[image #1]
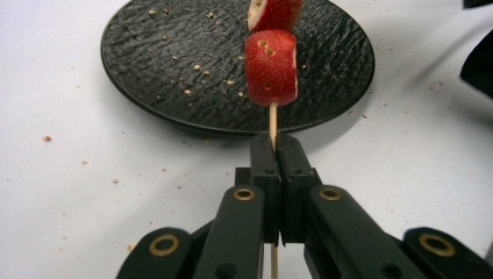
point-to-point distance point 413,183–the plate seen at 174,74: 172 millimetres
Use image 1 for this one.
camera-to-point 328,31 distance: 223 millimetres
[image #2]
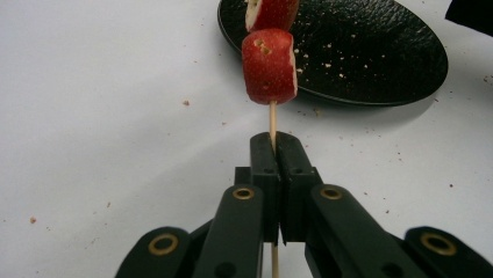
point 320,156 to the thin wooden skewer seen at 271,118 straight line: 78 millimetres
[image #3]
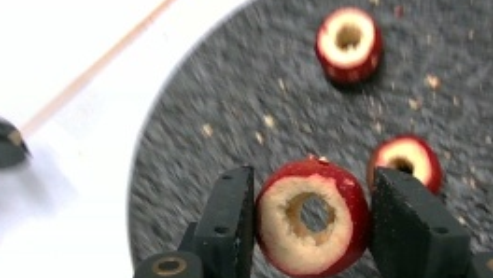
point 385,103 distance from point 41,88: 240 millimetres
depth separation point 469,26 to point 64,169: 90 millimetres
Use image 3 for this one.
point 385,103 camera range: 181 millimetres
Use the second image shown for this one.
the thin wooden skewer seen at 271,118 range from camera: 104 millimetres
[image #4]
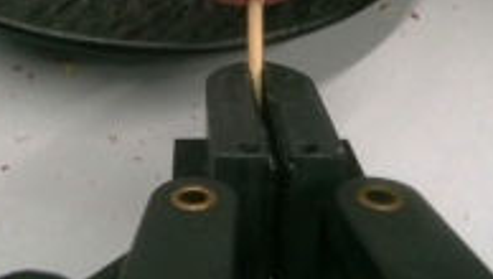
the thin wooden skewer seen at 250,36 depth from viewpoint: 104 millimetres
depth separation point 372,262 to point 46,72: 89 millimetres
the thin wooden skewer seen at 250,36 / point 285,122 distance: 25 millimetres
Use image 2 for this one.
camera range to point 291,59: 92 millimetres
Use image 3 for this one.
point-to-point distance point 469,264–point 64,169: 248 millimetres
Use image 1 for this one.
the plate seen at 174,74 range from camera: 180 millimetres
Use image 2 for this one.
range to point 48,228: 124 millimetres
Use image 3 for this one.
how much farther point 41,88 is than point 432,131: 134 millimetres
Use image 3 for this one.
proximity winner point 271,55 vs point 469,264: Point 469,264
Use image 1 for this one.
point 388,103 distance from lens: 196 millimetres
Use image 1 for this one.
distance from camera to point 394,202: 145 millimetres
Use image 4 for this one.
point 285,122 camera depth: 87 millimetres
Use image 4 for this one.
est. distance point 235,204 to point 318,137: 18 millimetres
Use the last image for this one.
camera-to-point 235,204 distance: 72 millimetres
